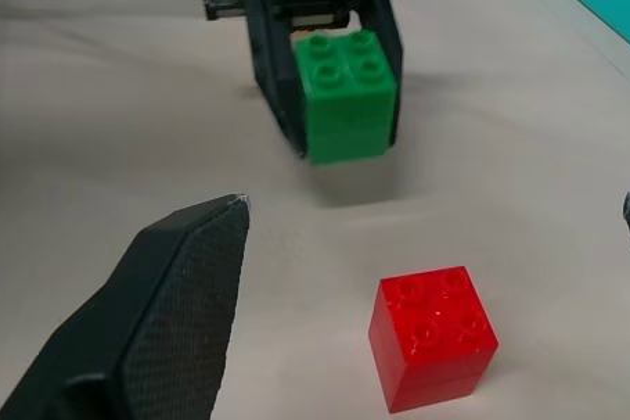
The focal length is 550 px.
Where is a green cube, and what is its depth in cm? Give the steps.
Location: (348, 82)
Opposite edges: (342, 36), (357, 158)
Span in pixels = sqrt((357 - 342)^2 + (158 - 36)^2) = 123 px
Physical span ≈ 4.6 cm
Depth = focal length * physical span / span in pixels = 550 * 4.6 / 123 = 20.6 cm
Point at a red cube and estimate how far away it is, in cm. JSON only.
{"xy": [431, 336], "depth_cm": 15.7}
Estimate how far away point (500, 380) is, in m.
0.194
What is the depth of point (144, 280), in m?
0.065
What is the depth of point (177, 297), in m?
0.068
